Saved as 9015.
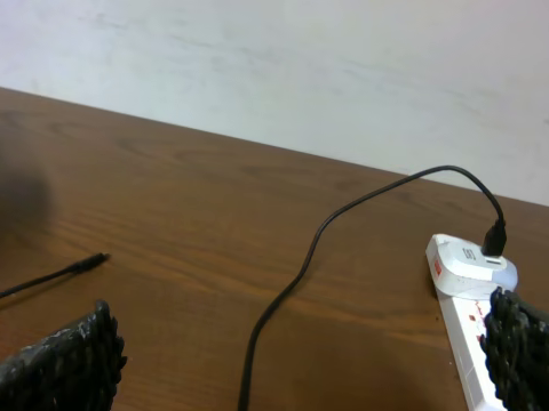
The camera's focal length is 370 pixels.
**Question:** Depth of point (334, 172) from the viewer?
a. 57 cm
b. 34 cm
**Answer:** a

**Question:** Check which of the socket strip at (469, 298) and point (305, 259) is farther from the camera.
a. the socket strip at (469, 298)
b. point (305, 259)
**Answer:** b

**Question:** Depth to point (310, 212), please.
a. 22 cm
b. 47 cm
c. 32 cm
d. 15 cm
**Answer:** b

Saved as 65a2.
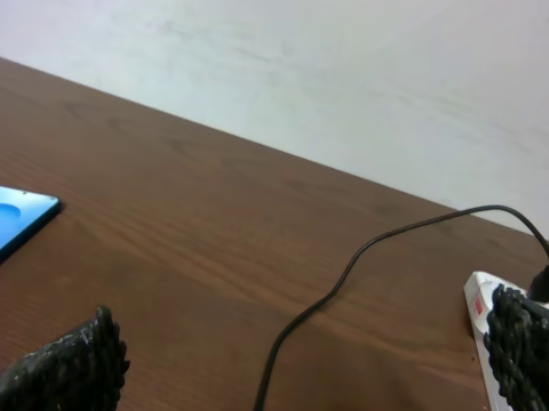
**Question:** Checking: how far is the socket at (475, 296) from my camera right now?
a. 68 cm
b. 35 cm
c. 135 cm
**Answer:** b

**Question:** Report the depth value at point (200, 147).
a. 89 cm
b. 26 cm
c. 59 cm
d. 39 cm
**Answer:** c

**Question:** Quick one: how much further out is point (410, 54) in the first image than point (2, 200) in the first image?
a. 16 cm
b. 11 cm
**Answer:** b

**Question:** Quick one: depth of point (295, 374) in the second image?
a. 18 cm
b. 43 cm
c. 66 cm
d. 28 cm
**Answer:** d

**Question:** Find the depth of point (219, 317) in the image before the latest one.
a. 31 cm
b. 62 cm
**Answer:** a

